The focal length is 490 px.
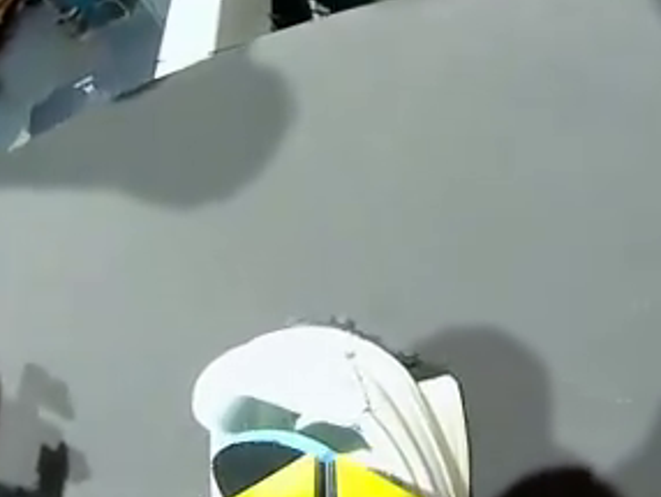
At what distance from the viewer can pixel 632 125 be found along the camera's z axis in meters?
0.241

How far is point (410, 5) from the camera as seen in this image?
331 mm

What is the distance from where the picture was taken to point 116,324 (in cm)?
30.1

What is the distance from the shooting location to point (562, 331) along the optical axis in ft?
0.702

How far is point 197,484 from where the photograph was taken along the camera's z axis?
0.789ft

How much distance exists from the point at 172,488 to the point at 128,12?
2.273 m

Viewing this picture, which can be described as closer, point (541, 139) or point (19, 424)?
point (541, 139)

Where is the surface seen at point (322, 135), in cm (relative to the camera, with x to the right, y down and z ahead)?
(-0.5, -7.2, 30.5)

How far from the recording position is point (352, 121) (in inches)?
11.90

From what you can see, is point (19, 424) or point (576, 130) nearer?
point (576, 130)

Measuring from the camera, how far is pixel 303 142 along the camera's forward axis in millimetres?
308

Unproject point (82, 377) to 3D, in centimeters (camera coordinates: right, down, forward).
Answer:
(-17.0, 8.5, 29.4)

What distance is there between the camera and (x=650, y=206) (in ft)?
0.725

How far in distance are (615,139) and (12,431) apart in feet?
1.502

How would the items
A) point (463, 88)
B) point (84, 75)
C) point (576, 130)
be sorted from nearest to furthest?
point (576, 130)
point (463, 88)
point (84, 75)

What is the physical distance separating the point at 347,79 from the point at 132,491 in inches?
11.69

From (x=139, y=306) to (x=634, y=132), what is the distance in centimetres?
32.2

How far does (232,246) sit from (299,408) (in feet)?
0.601

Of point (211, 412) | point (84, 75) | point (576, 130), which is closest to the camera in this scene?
point (211, 412)

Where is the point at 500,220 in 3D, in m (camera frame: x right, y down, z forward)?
(0.089, -0.015, 0.246)

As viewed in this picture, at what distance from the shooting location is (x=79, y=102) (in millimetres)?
1761

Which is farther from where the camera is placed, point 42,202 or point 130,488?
point 42,202

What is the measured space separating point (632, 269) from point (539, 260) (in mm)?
50
